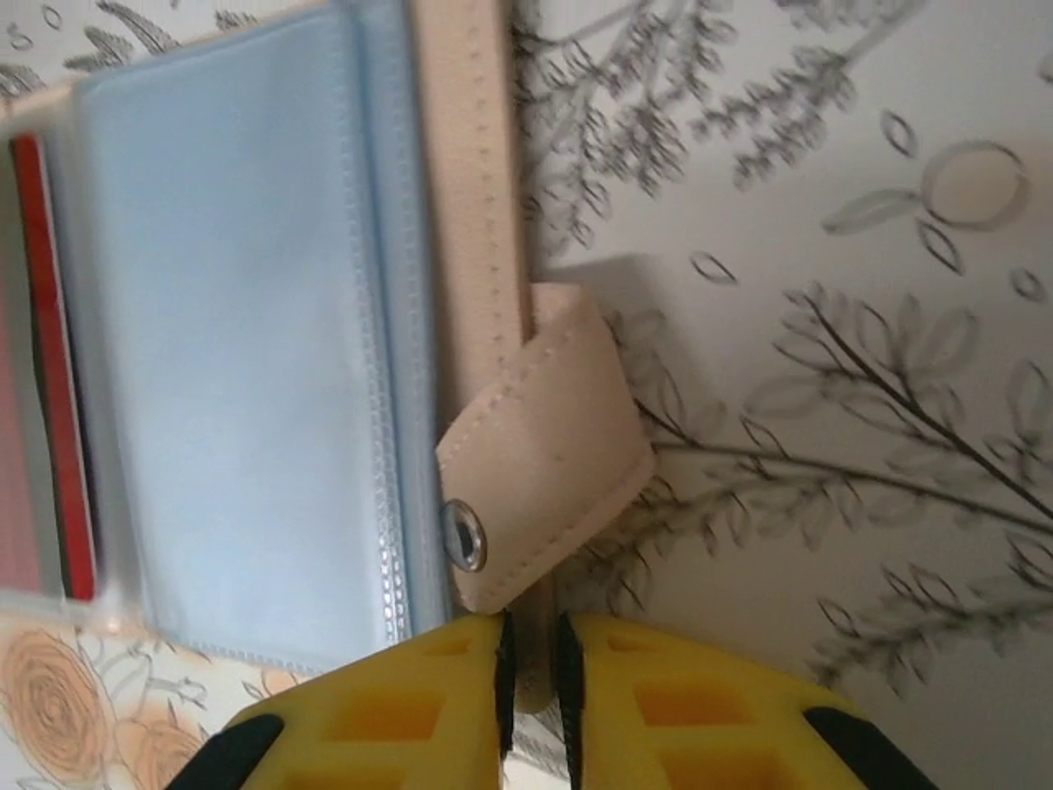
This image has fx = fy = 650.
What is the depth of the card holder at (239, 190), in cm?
11.4
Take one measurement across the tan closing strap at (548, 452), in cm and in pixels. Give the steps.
Actual size: about 4.1 cm
Edges: (462, 596), (614, 344)
Apparent size = sqrt((614 - 462)^2 + (596 - 344)^2) = 294 px
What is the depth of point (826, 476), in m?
0.077
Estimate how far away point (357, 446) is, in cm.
10.3
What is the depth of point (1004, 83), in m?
0.065
